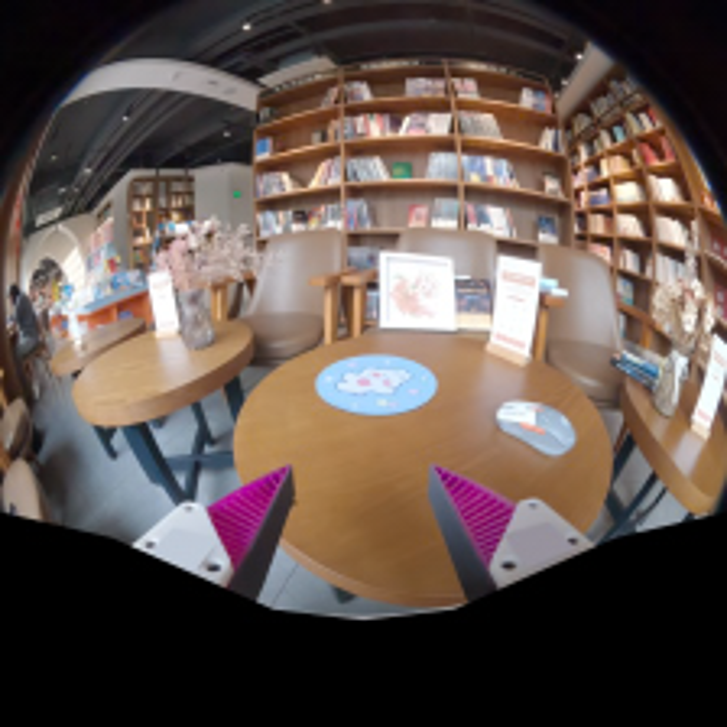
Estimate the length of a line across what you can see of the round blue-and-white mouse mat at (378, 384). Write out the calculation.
Physical span ≈ 20.3 cm
Edges: (316, 384), (436, 384)
Span in the image = 436 − 316 = 120 px
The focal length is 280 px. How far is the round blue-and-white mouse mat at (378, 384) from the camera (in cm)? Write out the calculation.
Depth = focal length × physical span / span in the image = 280 × 20.3 / 120 = 47.4 cm
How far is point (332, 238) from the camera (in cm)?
125.8
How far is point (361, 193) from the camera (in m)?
2.072
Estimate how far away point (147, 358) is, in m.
0.582
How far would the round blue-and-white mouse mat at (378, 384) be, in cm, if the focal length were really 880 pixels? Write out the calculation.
Depth = focal length × physical span / span in the image = 880 × 20.3 / 120 = 148.9 cm
